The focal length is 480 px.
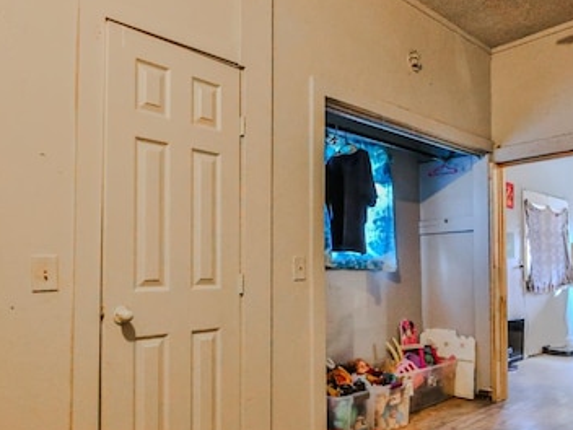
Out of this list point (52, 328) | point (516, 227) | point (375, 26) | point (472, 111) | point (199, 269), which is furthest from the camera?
point (516, 227)

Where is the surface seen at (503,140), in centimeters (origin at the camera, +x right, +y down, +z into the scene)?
(181, -62, 386)

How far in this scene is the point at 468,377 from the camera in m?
3.74

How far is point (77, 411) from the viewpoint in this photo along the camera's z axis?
6.08 ft

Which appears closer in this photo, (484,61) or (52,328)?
(52,328)

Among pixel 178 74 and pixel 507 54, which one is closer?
pixel 178 74

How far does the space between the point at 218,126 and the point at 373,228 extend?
1.88m

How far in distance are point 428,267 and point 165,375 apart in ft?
9.23

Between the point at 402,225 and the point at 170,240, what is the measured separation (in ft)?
8.45

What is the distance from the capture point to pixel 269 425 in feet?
7.65

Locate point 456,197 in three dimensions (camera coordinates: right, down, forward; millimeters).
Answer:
(1486, -147, 4051)

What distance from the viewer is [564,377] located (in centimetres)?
441

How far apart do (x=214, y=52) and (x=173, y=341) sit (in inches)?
50.9

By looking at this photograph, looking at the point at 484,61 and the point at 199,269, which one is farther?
the point at 484,61

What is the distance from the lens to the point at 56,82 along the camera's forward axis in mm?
1950

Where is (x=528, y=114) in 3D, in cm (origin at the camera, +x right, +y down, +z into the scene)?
(195, -81, 372)

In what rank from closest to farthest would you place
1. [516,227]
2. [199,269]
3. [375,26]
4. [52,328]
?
[52,328], [199,269], [375,26], [516,227]

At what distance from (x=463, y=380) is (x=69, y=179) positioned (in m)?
3.28

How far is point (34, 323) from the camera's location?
1.82 m

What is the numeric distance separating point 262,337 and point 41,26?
1531 millimetres

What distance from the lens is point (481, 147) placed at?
12.4 feet

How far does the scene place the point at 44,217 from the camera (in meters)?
1.88

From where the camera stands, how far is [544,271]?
5.87 meters
